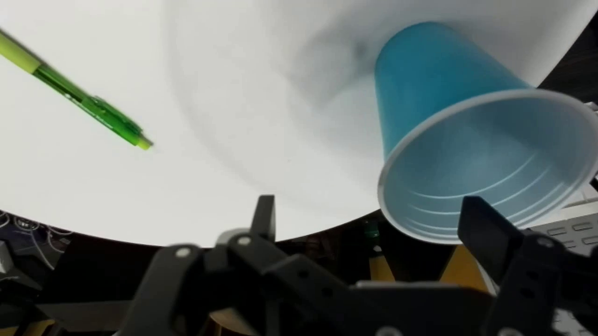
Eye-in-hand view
Q: What depth does the camera see the cup located at 427,74 at, in mm? Leave out the unit.
A: 162
Q: Say the depth of the spot at 75,307. Use mm. Leave out the unit.
A: 1060
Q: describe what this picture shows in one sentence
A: A wrist or gripper camera view of a white table with a blue plastic cup lying on its side near the edge and a green pen to the left, with black gripper fingers at the bottom.
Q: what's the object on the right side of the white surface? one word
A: Cup
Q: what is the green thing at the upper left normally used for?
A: Writing
